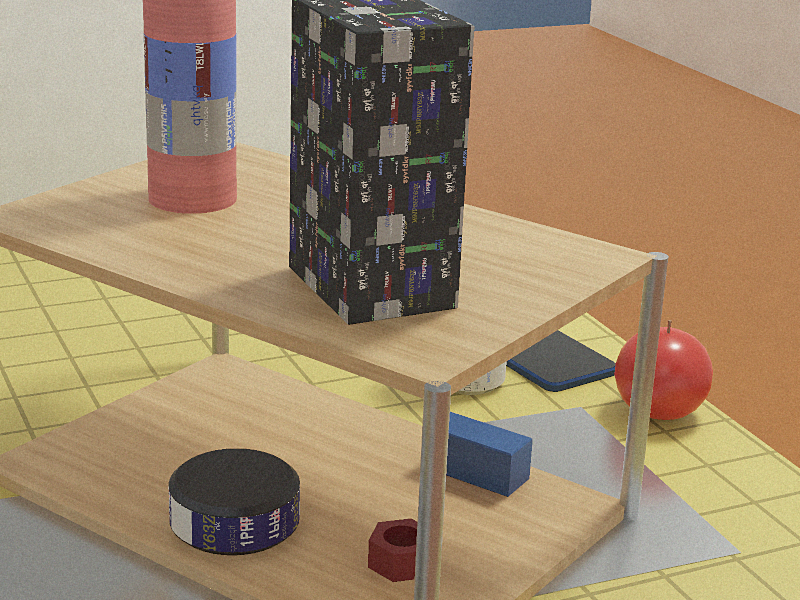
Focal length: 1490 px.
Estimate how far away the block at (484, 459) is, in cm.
102.6
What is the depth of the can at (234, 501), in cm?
95.1
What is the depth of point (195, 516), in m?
0.936
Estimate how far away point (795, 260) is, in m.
3.792
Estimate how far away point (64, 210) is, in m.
0.989
